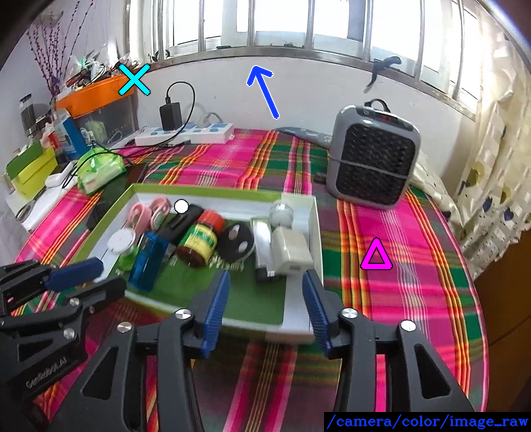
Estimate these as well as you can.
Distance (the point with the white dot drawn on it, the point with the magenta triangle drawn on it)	243 millimetres
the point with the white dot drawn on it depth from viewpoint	247 millimetres
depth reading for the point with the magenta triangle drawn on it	206 millimetres
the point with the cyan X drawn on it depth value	432 millimetres
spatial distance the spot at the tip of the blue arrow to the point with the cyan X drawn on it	408 millimetres
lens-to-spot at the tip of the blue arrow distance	391 millimetres
